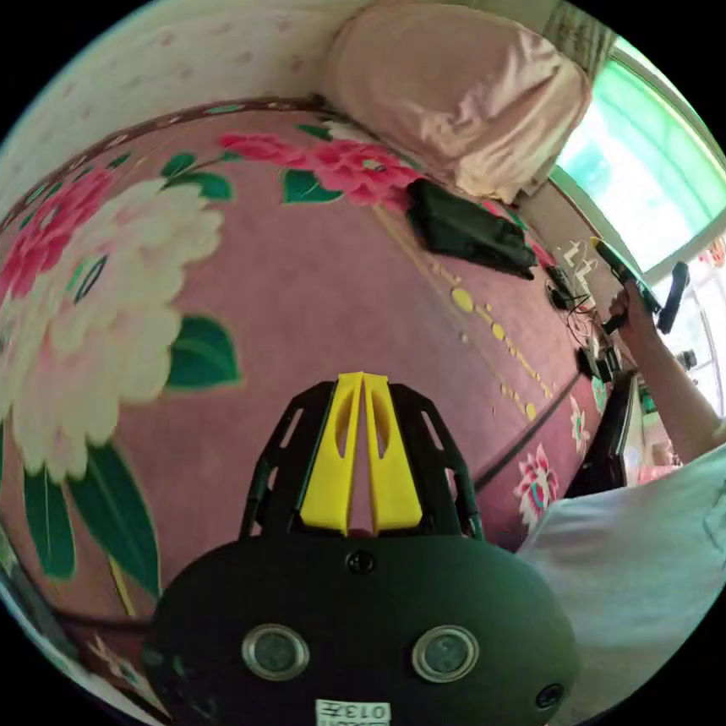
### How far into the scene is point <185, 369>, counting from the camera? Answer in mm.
253

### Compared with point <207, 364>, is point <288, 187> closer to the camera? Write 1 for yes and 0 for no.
0

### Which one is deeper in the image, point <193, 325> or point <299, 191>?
point <299, 191>

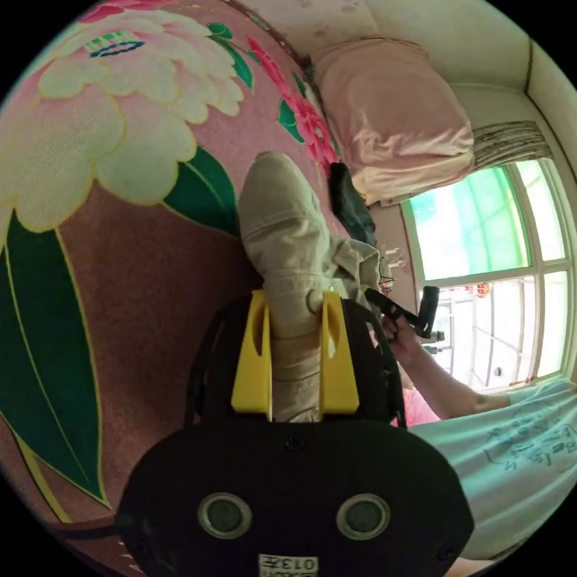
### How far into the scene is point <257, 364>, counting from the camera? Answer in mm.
75

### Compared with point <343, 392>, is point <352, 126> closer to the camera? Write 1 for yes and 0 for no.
0

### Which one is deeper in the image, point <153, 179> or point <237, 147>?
point <237, 147>

